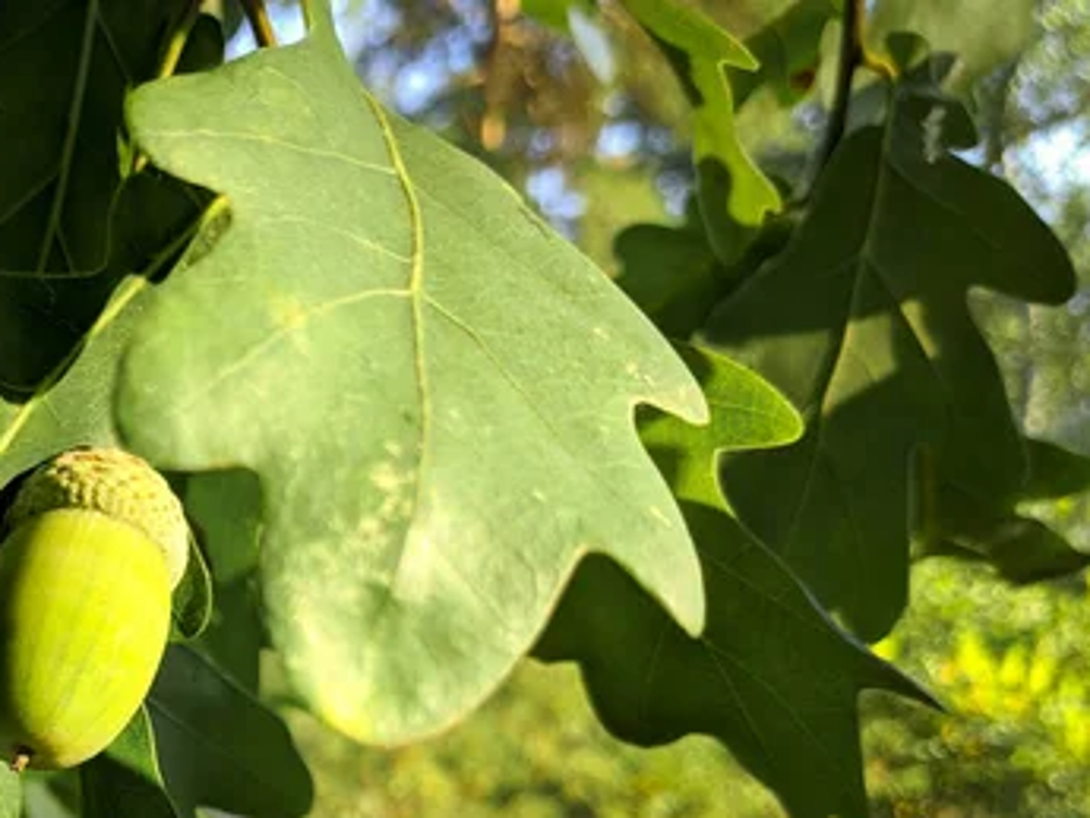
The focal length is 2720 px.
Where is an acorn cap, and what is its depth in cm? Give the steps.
Position in the image: (109, 497)
Endpoints: (33, 472), (187, 529)
Apparent size = √((187 − 33)² + (529 − 472)²) = 164 px
Physical size ≈ 1.5 cm
Depth = focal length × physical size ÷ apparent size = 2720 × 1.5 ÷ 164 = 24.9 cm
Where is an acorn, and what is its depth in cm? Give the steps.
Position in the image: (74, 607)
Endpoints: (20, 769), (124, 453)
Apparent size = √((124 − 20)² + (769 − 453)²) = 333 px
Physical size ≈ 2.9 cm
Depth = focal length × physical size ÷ apparent size = 2720 × 2.9 ÷ 333 = 23.7 cm
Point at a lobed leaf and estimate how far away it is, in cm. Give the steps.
Position in the image: (886, 355)
Endpoints: (841, 614), (924, 71)
Apparent size = √((924 − 841)² + (614 − 71)²) = 549 px
Physical size ≈ 7.2 cm
Depth = focal length × physical size ÷ apparent size = 2720 × 7.2 ÷ 549 = 35.7 cm
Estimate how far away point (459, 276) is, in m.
0.233
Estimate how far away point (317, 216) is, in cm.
23.2
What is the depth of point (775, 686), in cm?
29.9
